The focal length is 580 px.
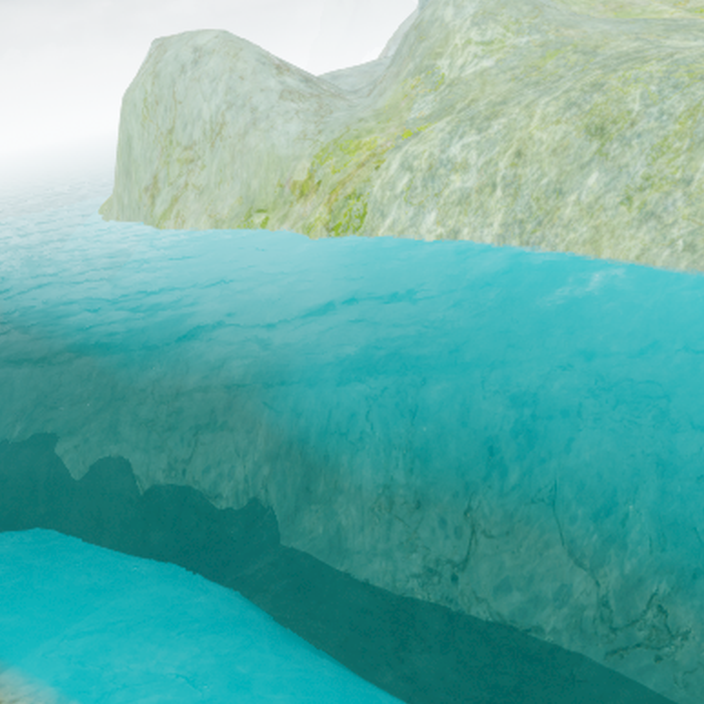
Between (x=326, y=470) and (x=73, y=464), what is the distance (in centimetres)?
1132

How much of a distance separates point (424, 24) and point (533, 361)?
18753mm

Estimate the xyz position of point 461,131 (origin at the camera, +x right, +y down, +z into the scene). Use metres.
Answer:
(3.42, -7.10, 20.28)

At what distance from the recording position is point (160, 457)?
2075 cm

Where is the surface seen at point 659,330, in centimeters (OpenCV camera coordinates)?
(652, -40, 1356)

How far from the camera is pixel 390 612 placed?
13340 millimetres

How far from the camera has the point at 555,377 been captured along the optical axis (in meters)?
14.1

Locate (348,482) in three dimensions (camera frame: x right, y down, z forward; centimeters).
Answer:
(-15, 354, 1546)

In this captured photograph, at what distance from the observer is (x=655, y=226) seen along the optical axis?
589 inches

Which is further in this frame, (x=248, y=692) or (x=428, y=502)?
(x=428, y=502)

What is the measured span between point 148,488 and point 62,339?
1194 cm

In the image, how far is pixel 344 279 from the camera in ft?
68.2

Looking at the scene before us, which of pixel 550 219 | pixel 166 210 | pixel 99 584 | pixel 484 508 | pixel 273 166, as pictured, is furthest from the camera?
pixel 166 210

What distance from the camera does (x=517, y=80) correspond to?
21.4 m

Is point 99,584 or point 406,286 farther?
point 406,286

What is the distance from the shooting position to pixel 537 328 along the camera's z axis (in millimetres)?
15303

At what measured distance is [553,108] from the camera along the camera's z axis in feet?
60.6

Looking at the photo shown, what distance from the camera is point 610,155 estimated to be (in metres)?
16.6

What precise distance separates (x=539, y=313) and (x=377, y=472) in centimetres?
575

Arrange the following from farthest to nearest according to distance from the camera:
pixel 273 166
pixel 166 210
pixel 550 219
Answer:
1. pixel 166 210
2. pixel 273 166
3. pixel 550 219

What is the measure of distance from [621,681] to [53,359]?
26765 mm

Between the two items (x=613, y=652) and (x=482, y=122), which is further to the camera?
(x=482, y=122)

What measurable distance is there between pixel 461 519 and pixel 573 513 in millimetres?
2561
